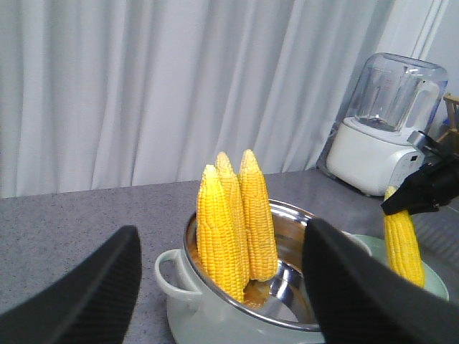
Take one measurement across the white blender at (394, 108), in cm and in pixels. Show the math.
Physical size ≈ 36.7 cm
Endpoints: (361, 192), (415, 59)
Size in pixels = sqrt((415 - 361)^2 + (192 - 59)^2) = 144 px
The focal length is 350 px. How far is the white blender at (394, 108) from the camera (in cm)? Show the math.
Distance from the camera = focal length * physical size / size in pixels = 350 * 36.7 / 144 = 89.2 cm
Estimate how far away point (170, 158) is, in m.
0.783
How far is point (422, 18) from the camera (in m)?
1.015
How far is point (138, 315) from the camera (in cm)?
47.1
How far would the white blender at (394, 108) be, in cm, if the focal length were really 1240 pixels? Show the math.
Distance from the camera = focal length * physical size / size in pixels = 1240 * 36.7 / 144 = 316.0 cm
